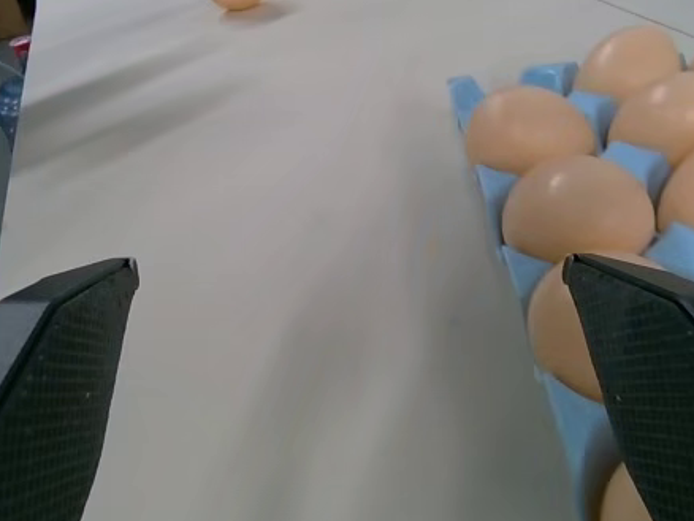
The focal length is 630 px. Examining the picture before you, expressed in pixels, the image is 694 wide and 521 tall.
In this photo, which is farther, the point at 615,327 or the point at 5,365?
the point at 615,327

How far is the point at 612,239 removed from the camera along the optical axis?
0.19 metres

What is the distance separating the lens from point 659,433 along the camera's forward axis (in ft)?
0.26

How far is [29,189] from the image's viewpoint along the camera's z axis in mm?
324

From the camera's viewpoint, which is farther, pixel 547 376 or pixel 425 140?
pixel 425 140

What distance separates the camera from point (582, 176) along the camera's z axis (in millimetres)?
202

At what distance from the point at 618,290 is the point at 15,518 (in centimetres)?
8.1

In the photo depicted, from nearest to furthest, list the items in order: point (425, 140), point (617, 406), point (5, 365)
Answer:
point (5, 365)
point (617, 406)
point (425, 140)

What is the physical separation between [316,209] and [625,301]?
0.20 meters

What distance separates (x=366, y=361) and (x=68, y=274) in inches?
5.21

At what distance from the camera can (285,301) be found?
9.24 inches

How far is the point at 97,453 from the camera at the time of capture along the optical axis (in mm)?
85

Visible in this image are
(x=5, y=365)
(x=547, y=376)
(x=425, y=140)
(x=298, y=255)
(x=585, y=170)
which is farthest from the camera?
(x=425, y=140)

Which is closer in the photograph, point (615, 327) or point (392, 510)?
point (615, 327)

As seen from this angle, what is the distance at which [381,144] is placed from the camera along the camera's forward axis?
315 mm

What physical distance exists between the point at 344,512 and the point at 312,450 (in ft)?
0.07

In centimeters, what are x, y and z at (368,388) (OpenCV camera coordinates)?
(0.6, 4.0, 20.0)

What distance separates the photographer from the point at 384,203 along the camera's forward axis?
0.28m

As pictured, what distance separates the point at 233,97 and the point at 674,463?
35.0cm

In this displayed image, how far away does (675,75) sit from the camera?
23.5 cm

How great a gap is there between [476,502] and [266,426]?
0.07 meters

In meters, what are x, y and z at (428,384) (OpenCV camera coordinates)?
(0.025, 0.038, 0.199)

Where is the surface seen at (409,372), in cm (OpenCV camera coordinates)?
(2.0, 3.6, 20.3)
